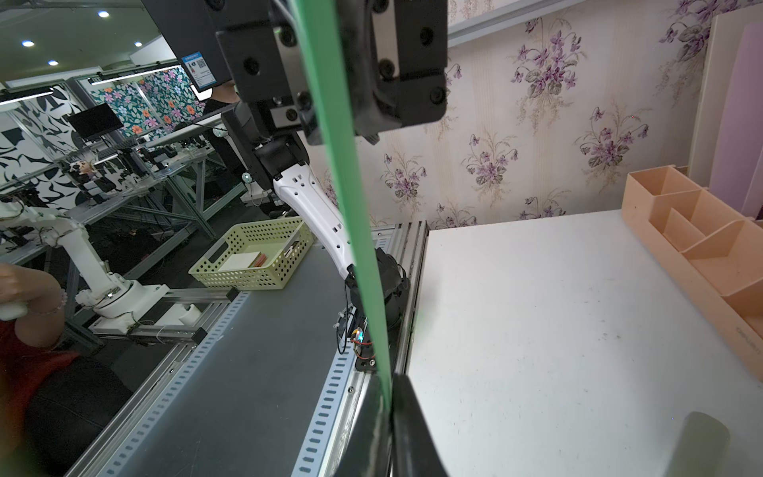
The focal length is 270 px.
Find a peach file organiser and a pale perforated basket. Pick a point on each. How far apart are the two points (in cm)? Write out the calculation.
Peach file organiser: pixel (666, 197), depth ≈ 44.2 cm
Pale perforated basket: pixel (266, 232), depth ≈ 86.6 cm
Difference in the image plane ≈ 84.7 cm
Depth difference = 86.6 - 44.2 = 42.4 cm
Straight-line distance = sqrt(difference in the image plane^2 + depth difference^2) = sqrt(84.7^2 + 42.4^2) = 94.7 cm
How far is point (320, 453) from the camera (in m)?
0.380
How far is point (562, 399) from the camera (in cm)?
34.8
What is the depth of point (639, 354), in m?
0.361
